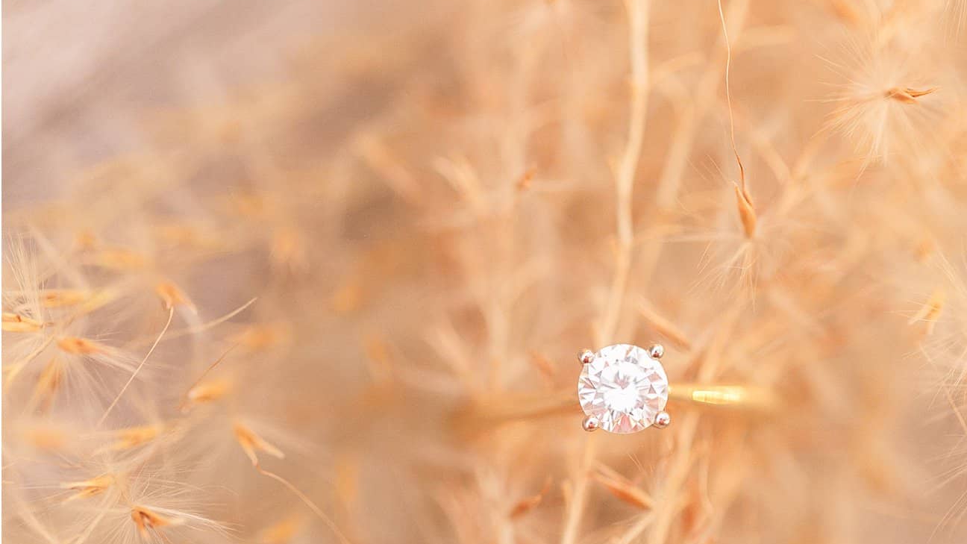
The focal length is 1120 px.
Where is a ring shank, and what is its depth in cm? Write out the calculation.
Pixel: (676, 397)
Edge pixels: (465, 411), (777, 397)
Apparent size = sqrt((777 - 465)^2 + (411 - 397)^2) = 312 px
Physical size: about 2.2 cm
Distance from the camera = focal length * physical size / apparent size = 1120 * 2.2 / 312 = 7.9 cm
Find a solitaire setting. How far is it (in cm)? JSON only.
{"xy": [624, 389], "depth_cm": 7.2}
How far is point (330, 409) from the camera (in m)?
0.085
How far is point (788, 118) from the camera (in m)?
0.087
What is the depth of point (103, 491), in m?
0.067
